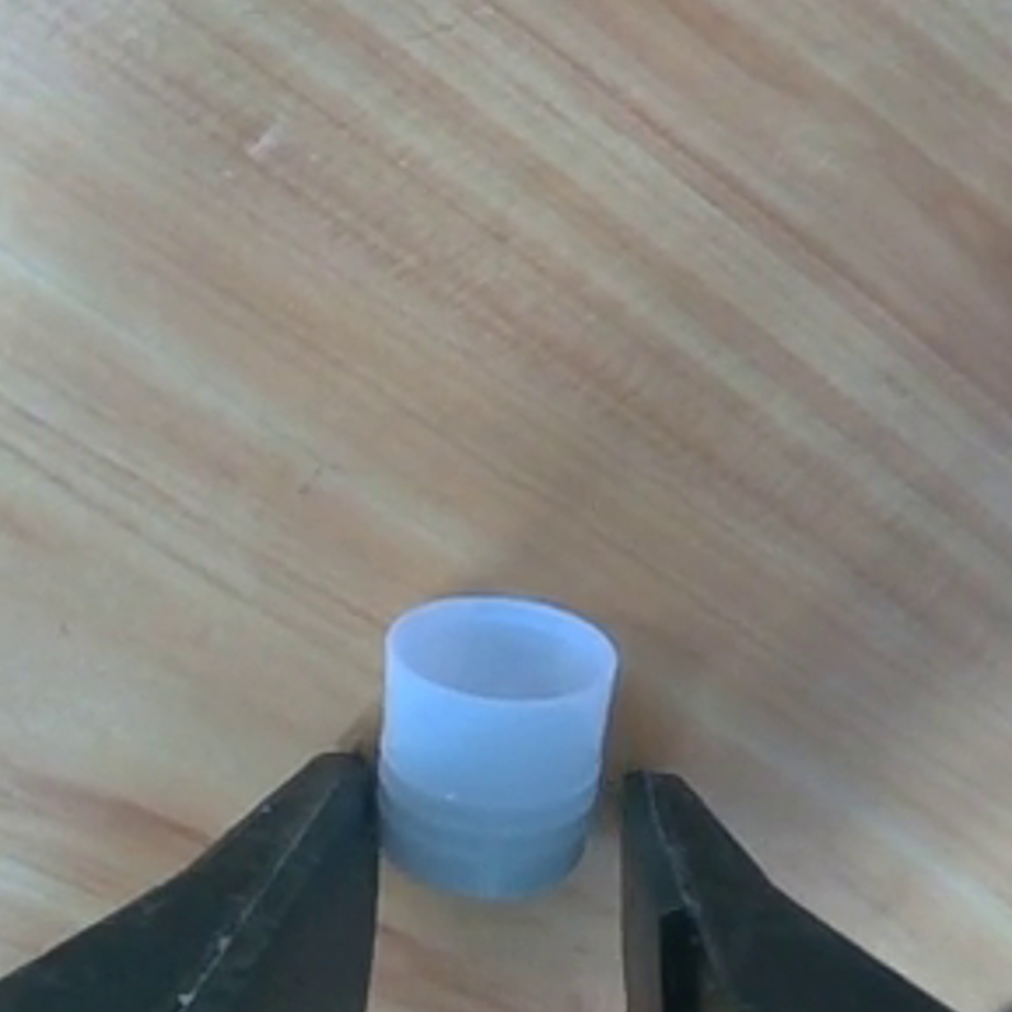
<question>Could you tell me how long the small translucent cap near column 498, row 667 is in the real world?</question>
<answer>3.0 centimetres</answer>
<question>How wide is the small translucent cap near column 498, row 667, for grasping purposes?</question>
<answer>2.1 centimetres</answer>
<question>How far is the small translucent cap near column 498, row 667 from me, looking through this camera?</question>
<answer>13.7 centimetres</answer>
